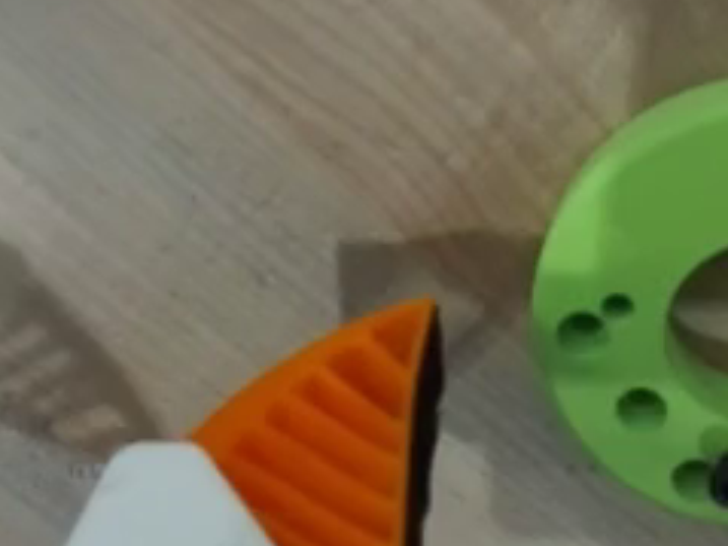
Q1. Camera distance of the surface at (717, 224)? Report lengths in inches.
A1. It's about 7.4 inches away.

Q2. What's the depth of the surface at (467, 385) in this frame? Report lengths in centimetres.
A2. 23.8 centimetres.

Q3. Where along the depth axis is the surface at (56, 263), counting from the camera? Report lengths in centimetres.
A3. Approximately 25.0 centimetres.

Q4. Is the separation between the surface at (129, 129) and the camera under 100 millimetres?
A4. no

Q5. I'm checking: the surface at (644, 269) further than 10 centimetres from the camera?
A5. yes

